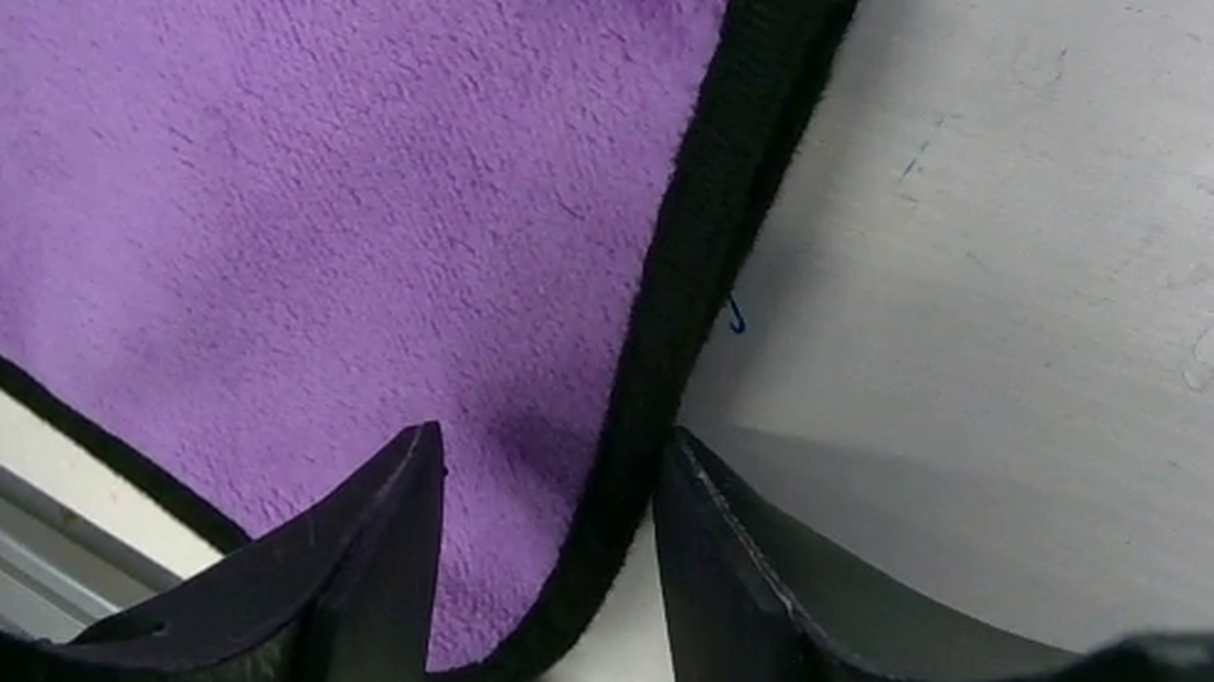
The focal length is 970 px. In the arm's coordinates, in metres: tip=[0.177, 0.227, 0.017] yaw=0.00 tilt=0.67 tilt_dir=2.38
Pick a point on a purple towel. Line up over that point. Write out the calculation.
Purple towel: pixel (286, 94)
Spot straight below the gripper: (568, 430)
Gap right in the picture ~ -0.054 m
Gap up in the picture ~ 0.048 m
Picture right, in the arm's axes = (cos(yaw), sin(yaw)) = (cos(0.00), sin(0.00)) = (1.000, 0.000)
Picture up, in the arm's axes = (-sin(yaw), cos(yaw)) = (0.000, 1.000)
Move = gap right * picture right + gap up * picture up = -0.054 * (1.000, 0.000) + 0.048 * (0.000, 1.000) = (-0.054, 0.048) m
Goal = tip + move = (0.177, 0.227) + (-0.054, 0.048) = (0.123, 0.275) m
Distance to move = sqrt((-0.054)**2 + 0.048**2) = 0.072 m
Lined up before moving (within 0.02 m)? 0.072 >= 0.02, so no
